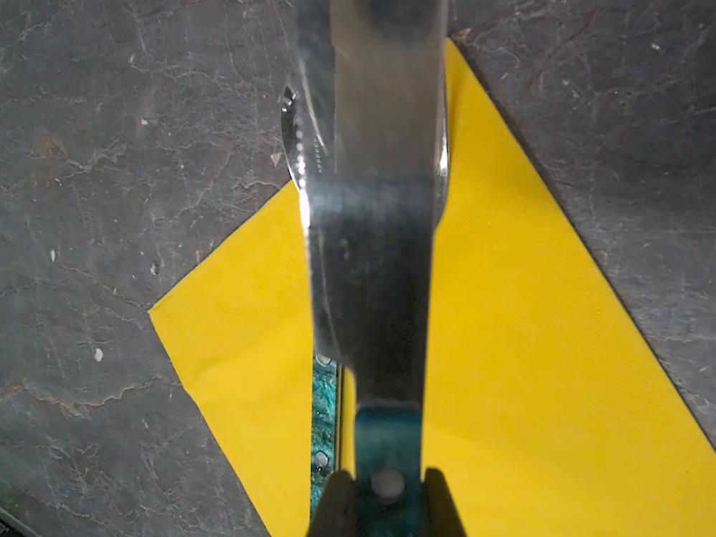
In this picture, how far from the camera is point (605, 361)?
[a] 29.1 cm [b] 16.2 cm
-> [b]
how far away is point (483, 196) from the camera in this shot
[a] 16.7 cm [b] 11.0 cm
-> [a]
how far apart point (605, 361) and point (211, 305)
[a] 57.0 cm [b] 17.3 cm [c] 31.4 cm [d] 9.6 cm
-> [b]
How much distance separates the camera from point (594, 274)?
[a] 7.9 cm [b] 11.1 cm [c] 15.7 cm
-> [c]
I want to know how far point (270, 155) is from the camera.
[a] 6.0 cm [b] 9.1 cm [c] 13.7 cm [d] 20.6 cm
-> [d]
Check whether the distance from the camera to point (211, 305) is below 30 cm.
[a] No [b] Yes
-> [b]
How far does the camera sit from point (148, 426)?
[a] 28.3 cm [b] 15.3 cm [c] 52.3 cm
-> [a]
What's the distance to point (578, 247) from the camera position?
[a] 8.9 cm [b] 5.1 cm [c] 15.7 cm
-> [c]
